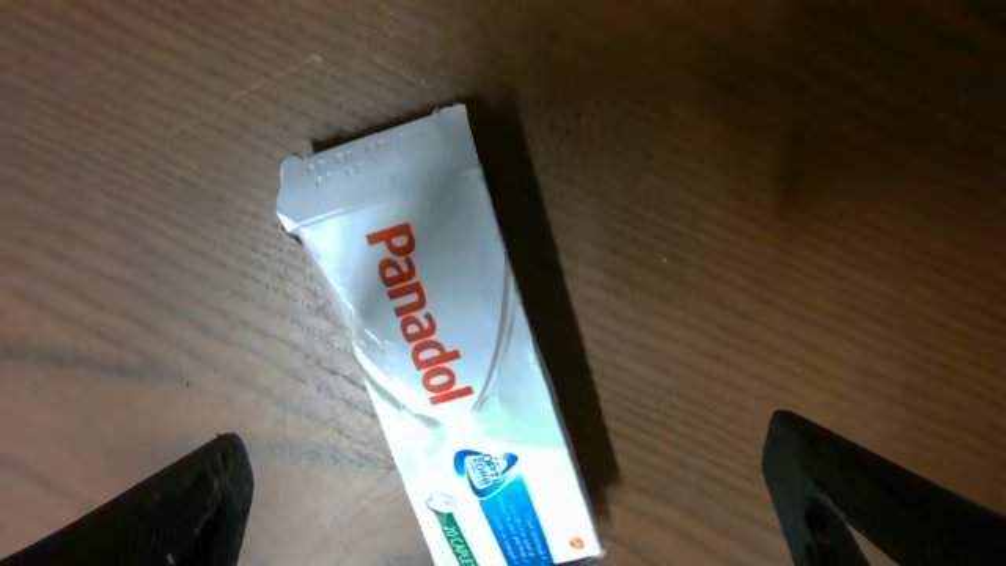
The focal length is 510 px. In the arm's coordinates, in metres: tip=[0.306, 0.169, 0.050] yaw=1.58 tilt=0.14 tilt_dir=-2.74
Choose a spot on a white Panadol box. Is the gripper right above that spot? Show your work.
White Panadol box: pixel (448, 400)
Spot straight below the gripper: (505, 378)
Error right in the picture ≈ -0.015 m
Error up in the picture ≈ -0.006 m
Picture right, in the arm's axes = (cos(yaw), sin(yaw)) = (cos(1.58), sin(1.58)) = (-0.009, 1.000)
Picture up, in the arm's axes = (-sin(yaw), cos(yaw)) = (-1.000, -0.009)
Move = error right × picture right + error up × picture up = -0.015 × (-0.009, 1.000) + (-0.006) × (-1.000, -0.009) = (0.006, -0.015) m
Goal = tip + move = (0.306, 0.169) + (0.006, -0.015) = (0.312, 0.154) m
Distance to move = √(0.006² + (-0.015)²) = 0.016 m
Lined up (within 0.02 m)? 0.016 < 0.02, so yes
